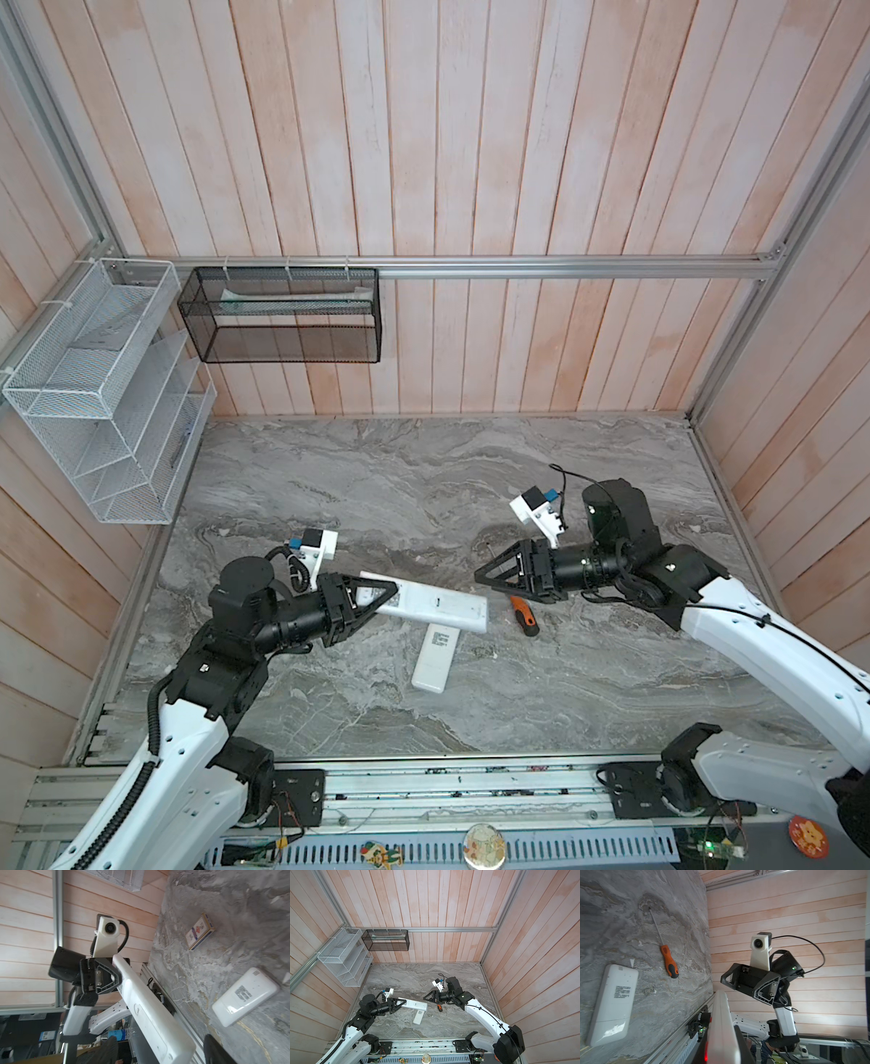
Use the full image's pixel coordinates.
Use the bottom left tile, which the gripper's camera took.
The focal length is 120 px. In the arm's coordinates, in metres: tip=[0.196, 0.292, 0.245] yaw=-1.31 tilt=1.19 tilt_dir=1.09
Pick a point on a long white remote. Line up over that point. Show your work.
Long white remote: pixel (153, 1022)
Going straight down, the gripper lands at: (278, 1018)
Offset right in the image ~ -0.031 m
Offset up in the image ~ 0.008 m (measured parallel to the ground, though from here the point appears below the landing spot)
Image right, in the arm's axes = (cos(yaw), sin(yaw)) = (cos(-1.31), sin(-1.31)) = (0.258, -0.966)
Image up, in the arm's axes = (-sin(yaw), cos(yaw)) = (0.966, 0.258)
Move = offset right * image right + offset up * image up = -0.031 * (0.258, -0.966) + 0.008 * (0.966, 0.258) = (0.000, 0.032) m
Target = tip + move = (0.196, 0.292) + (0.000, 0.032) = (0.196, 0.324) m
Distance to move = sqrt(0.000**2 + 0.032**2) = 0.032 m
Lined up to begin with (within 0.02 m)? 0.032 >= 0.02, so no
